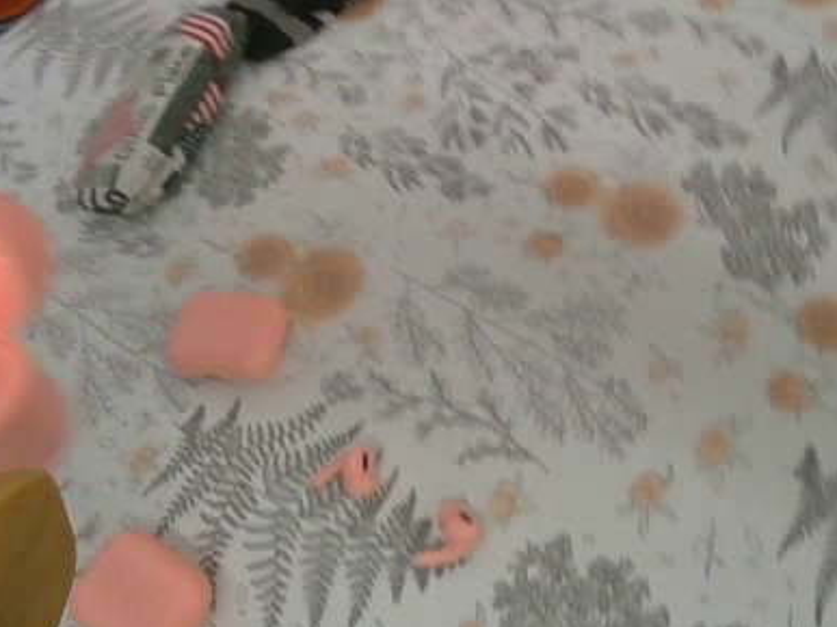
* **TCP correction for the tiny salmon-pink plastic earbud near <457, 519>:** left: 1.7 centimeters / down: 21.0 centimeters
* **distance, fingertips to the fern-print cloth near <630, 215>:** 36.2 centimeters
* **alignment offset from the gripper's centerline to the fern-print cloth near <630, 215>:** right: 7.0 centimeters / down: 13.2 centimeters
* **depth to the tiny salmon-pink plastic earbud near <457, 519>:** 36.4 centimeters
